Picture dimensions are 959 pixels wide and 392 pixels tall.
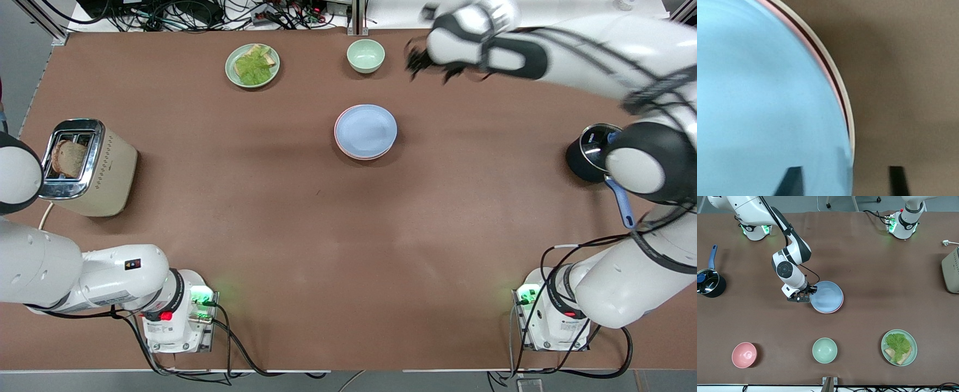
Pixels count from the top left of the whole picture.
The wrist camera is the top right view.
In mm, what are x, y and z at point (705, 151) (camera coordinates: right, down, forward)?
(-80, 35, 232)

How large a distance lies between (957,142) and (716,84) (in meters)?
0.153

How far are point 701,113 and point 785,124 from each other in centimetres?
5.8

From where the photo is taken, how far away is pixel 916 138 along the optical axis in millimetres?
201

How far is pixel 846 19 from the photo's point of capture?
0.624ft

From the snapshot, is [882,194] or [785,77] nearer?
[785,77]

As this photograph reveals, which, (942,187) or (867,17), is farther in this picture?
(942,187)

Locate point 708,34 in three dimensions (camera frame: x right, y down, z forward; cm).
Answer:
(-7.0, -3.8, 19.8)

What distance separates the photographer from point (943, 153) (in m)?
0.200

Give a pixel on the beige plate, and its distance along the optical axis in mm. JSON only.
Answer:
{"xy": [812, 34], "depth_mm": 171}

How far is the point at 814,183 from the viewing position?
0.207 metres

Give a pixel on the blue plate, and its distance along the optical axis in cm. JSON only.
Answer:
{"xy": [705, 114], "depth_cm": 22.3}

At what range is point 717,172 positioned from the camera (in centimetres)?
23.5

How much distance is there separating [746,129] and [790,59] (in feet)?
0.194

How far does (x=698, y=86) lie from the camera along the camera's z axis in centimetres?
21.7

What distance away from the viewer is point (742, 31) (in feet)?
0.628

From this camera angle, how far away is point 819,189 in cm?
20.5

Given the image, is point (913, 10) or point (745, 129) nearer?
point (913, 10)

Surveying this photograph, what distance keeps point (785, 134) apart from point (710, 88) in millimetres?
56
